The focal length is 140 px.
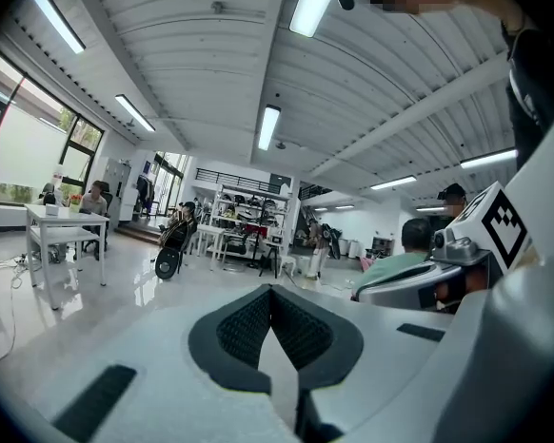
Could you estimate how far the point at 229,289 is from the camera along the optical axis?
1.993 metres

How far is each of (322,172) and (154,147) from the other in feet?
16.744

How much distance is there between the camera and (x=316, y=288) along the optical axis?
2706 millimetres

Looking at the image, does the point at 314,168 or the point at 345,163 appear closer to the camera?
the point at 345,163

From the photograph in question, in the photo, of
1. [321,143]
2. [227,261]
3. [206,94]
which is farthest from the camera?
[227,261]

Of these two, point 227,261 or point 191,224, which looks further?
point 227,261

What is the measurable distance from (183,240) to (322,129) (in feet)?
9.689

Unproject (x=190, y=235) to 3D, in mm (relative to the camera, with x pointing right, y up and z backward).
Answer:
(-1336, -226, -2027)

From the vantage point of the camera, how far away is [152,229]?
130.09 inches

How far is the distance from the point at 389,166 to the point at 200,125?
445.5cm

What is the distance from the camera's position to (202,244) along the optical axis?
3.348 meters

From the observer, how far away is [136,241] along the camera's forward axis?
102.42 inches

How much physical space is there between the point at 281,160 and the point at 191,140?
2.541 metres

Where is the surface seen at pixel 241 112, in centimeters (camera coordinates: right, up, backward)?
(-59.9, 188.2, -206.4)

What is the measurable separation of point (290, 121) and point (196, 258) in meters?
3.376

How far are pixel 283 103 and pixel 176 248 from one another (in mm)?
2671

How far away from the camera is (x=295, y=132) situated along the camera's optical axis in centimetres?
247.4

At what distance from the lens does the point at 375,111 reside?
4.978 feet

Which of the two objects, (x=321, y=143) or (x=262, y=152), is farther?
(x=262, y=152)

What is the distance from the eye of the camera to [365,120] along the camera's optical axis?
1.753 m

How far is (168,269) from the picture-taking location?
1741 millimetres

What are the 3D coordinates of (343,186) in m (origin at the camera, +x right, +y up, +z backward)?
(2.294, 1.184, -4.686)

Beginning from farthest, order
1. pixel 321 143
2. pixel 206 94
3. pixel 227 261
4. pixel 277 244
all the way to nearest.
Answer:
pixel 277 244
pixel 227 261
pixel 321 143
pixel 206 94
